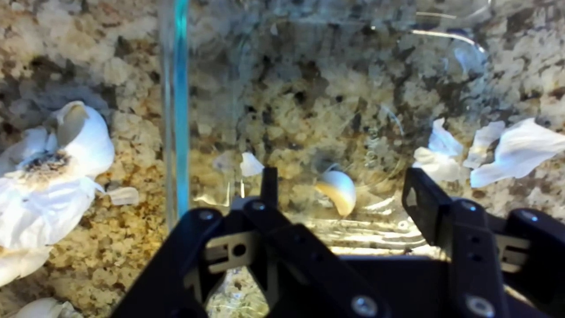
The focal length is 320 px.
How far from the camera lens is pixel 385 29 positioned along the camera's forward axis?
0.519ft

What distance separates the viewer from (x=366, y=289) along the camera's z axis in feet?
0.242

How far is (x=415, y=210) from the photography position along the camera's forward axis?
0.153 meters

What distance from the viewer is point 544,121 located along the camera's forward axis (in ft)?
0.577

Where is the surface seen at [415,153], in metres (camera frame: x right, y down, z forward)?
(0.072, -0.003, 0.177)

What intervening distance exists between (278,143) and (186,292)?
103 mm

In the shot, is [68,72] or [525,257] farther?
[68,72]

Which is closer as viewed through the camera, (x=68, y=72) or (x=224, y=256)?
(x=224, y=256)

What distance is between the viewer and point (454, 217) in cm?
11.4

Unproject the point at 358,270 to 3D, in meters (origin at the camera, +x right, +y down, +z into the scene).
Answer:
(0.020, 0.030, 0.088)

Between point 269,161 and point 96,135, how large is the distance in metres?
0.084

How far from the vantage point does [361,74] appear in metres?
0.164

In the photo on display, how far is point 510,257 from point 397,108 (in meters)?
0.085

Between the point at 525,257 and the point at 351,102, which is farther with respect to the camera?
the point at 351,102

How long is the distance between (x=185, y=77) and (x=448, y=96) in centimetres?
13.6

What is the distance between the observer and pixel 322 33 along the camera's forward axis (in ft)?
0.518

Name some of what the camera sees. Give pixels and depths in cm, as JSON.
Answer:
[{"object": "pale flake", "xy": [250, 164], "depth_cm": 17.7}, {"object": "clove", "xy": [342, 183], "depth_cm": 17.5}]

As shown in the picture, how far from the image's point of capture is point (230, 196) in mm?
183
